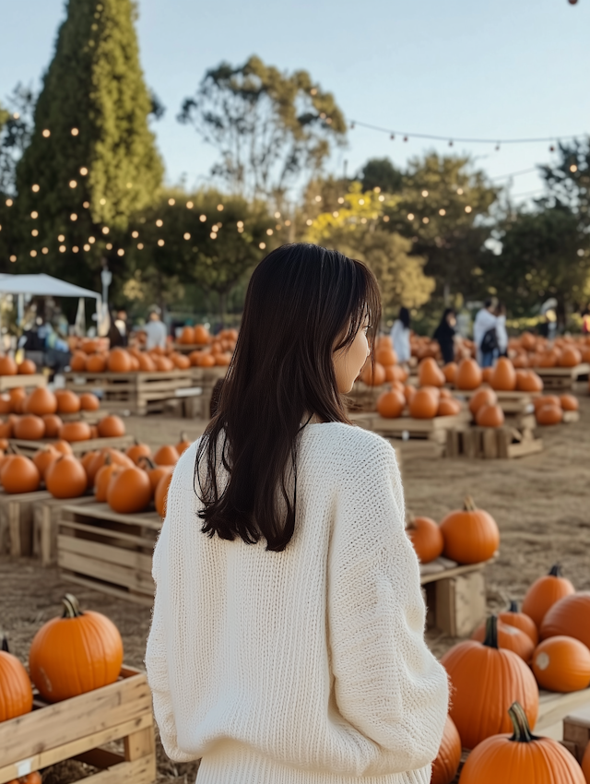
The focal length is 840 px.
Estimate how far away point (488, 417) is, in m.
9.40
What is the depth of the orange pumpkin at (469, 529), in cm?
420.7
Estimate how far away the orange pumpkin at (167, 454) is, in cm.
562.5
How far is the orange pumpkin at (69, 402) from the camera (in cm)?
878.9
